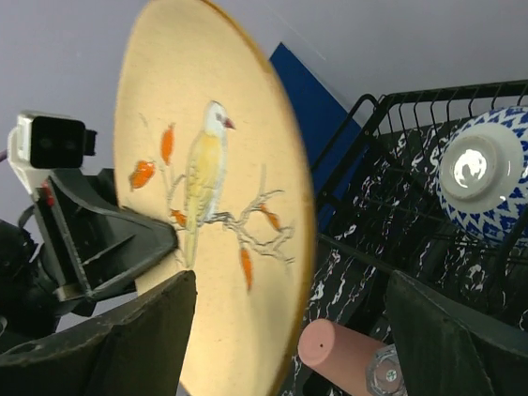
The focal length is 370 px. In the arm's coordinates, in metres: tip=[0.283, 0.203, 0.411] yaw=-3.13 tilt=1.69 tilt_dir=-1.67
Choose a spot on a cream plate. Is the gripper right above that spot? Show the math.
Cream plate: at (211, 159)
Where the gripper would land: (287, 277)
Offset right in the image ≈ -0.015 m
Offset up in the image ≈ 0.061 m
Image right, in the arm's axes = (cos(yaw), sin(yaw)) = (cos(-3.13), sin(-3.13)) = (-1.000, -0.012)
Image up, in the arm's axes = (-sin(yaw), cos(yaw)) = (0.012, -1.000)
Move = offset right × image right + offset up × image up = -0.015 × (-1.000, -0.012) + 0.061 × (0.012, -1.000) = (0.016, -0.061) m
Target = tip + move = (0.283, 0.203) + (0.016, -0.061) = (0.299, 0.142) m
Length of the move = √(0.016² + (-0.061)²) = 0.063 m
Lined up (within 0.02 m)? 0.063 ≥ 0.02, so no
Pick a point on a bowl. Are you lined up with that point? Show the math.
Bowl: at (497, 159)
Where the gripper would land: (287, 277)
Offset right in the image ≈ 0.094 m
Offset up in the image ≈ 0.127 m
Image right, in the arm's axes = (cos(yaw), sin(yaw)) = (cos(-3.13), sin(-3.13)) = (-1.000, -0.012)
Image up, in the arm's axes = (-sin(yaw), cos(yaw)) = (0.012, -1.000)
Move = offset right × image right + offset up × image up = 0.094 × (-1.000, -0.012) + 0.127 × (0.012, -1.000) = (-0.092, -0.128) m
Target = tip + move = (0.283, 0.203) + (-0.092, -0.128) = (0.191, 0.075) m
Length of the move = √((-0.092)² + (-0.128)²) = 0.158 m
Lined up (within 0.02 m)? 0.158 ≥ 0.02, so no
